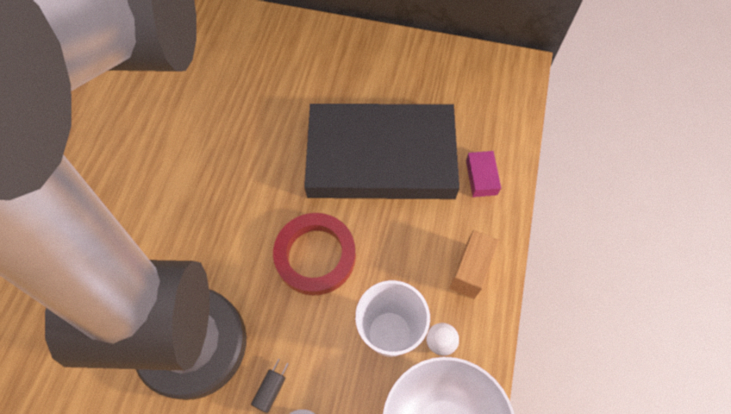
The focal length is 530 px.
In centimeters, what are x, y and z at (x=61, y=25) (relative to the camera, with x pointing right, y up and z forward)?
(-19.0, 11.3, 32.9)

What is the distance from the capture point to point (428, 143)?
769 millimetres

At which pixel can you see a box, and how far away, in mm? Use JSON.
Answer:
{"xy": [382, 152], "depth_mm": 764}

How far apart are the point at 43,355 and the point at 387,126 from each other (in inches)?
22.09

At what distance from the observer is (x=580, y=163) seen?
154.2cm

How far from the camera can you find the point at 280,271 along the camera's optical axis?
70.9 cm

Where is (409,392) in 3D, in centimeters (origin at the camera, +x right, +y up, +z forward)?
(5.4, -23.0, 65.1)

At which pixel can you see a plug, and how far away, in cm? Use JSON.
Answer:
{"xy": [269, 389], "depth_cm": 64.4}

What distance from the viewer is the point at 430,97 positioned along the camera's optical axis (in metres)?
0.847

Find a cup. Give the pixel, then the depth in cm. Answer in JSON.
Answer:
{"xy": [392, 317], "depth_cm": 70.2}

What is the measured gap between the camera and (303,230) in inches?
29.31

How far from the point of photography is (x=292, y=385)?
2.206 feet

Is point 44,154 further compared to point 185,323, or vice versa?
point 185,323

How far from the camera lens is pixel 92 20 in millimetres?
363

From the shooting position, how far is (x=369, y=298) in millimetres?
627

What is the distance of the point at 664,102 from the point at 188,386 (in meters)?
1.600

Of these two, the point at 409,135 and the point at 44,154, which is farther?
the point at 409,135

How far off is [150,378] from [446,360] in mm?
363

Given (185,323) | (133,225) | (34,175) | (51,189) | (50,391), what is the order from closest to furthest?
(34,175) < (51,189) < (185,323) < (50,391) < (133,225)

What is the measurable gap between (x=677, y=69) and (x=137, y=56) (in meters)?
1.735
